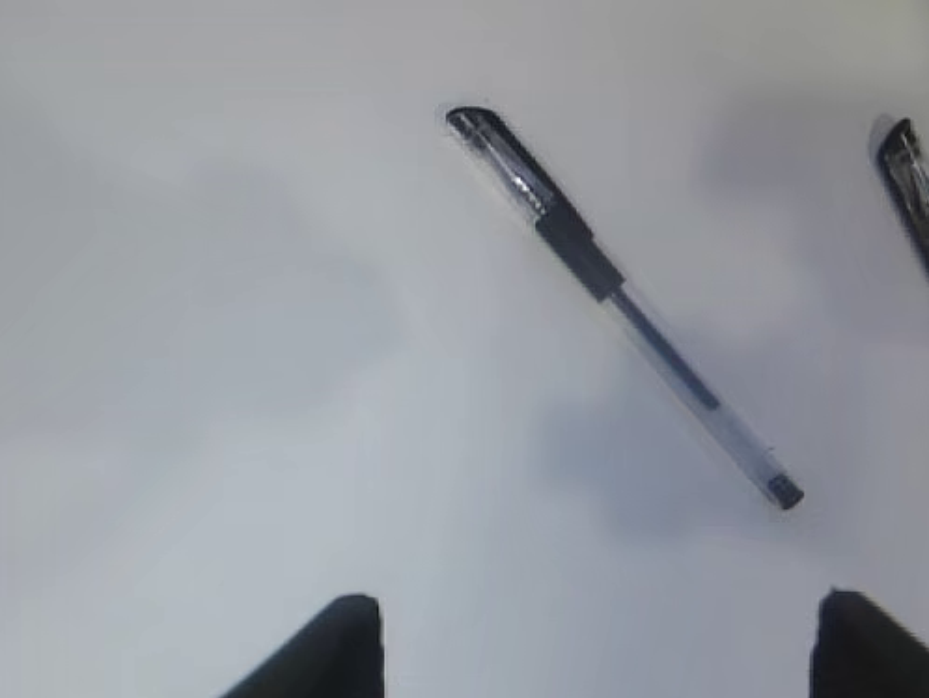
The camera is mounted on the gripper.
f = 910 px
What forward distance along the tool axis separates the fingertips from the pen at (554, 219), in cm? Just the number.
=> 16.5
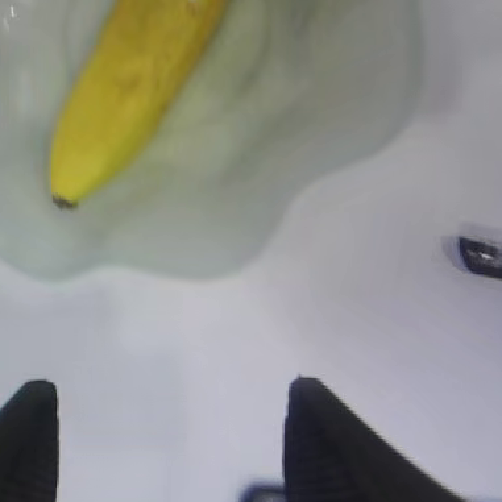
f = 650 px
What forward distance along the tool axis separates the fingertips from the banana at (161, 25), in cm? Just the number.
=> 15.2
